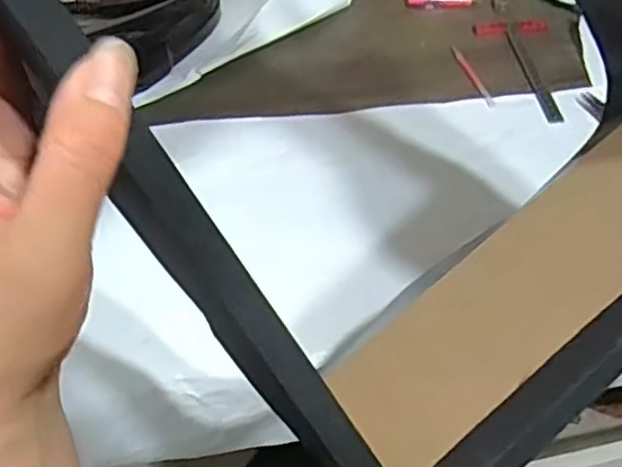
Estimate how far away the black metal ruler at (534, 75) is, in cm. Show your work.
Edge pixels: (507, 26), (557, 123)
Actual span ≈ 11.7 cm
Apparent span = √((557 - 507)² + (123 - 26)²) = 109 px
Focal length ≈ 710 px
Distance = focal length · actual span / apparent span = 710 · 11.7 / 109 = 76.2 cm
